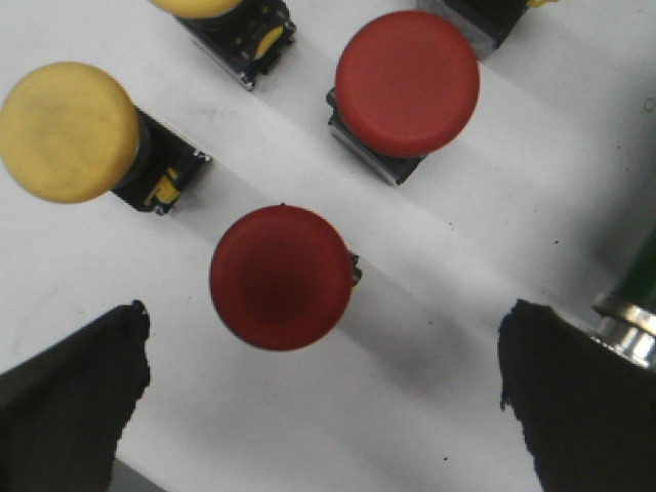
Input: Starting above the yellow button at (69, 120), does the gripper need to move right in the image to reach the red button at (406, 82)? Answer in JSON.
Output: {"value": "yes"}
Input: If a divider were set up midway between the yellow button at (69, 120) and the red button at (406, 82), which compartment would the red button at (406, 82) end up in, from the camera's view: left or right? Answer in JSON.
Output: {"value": "right"}
